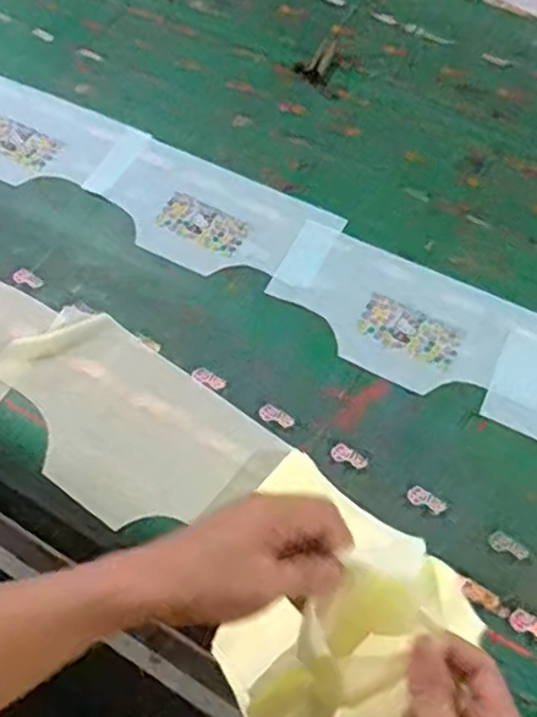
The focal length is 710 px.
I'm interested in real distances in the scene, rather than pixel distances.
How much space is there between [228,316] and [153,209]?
16.0 cm

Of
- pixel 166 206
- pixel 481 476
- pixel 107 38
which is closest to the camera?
pixel 481 476

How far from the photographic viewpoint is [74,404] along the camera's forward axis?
684 millimetres

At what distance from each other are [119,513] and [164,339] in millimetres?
177

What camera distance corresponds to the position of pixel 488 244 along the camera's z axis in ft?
2.499

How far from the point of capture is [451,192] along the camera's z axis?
79.2 centimetres

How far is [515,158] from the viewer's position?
81.2 centimetres

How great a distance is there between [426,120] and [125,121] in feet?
1.184

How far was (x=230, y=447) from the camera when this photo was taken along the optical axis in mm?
671

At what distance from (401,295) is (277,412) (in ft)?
0.593

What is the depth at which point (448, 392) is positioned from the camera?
686 mm

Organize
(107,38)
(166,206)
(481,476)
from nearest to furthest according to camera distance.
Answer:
(481,476) → (166,206) → (107,38)

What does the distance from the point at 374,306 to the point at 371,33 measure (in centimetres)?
39.8

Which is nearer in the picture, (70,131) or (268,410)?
(268,410)

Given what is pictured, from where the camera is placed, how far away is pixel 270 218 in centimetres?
78.2

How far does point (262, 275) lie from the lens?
2.447ft

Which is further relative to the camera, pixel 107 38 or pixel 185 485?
pixel 107 38

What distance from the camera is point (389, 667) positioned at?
0.423 meters

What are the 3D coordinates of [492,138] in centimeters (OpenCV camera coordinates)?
(26.2, -25.7, 82.6)

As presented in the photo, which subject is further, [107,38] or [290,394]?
[107,38]

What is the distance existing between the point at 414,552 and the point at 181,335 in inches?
13.63

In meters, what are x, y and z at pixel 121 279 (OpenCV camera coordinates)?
(-0.156, -0.084, 0.748)

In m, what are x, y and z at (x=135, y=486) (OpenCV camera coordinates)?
(-0.123, 0.118, 0.660)
